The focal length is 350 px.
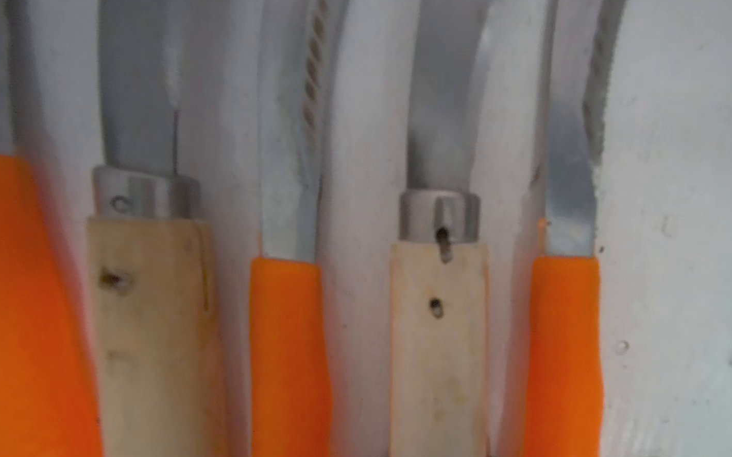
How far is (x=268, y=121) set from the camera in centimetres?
8.0

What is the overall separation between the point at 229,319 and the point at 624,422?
0.105 m

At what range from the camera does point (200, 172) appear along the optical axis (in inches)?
3.32

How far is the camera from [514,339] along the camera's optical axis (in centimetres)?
8.2

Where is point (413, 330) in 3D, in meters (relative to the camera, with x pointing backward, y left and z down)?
(-0.064, -0.009, 0.019)

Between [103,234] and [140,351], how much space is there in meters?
0.022

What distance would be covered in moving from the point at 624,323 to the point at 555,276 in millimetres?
25

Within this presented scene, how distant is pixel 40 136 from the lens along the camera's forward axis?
0.086 m

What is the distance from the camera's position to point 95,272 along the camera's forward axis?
0.070 meters

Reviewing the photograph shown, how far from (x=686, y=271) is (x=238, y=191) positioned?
10.9 cm

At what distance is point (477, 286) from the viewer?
68 millimetres

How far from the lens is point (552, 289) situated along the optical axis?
0.241 ft

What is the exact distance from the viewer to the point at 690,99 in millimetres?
73

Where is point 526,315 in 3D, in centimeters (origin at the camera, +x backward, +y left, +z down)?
(-8.1, -4.0, 2.0)

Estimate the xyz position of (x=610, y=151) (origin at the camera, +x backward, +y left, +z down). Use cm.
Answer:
(-7.6, -5.6, -1.6)

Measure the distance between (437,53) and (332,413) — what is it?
0.286ft

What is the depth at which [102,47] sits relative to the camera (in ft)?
0.255

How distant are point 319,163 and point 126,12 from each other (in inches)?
1.77
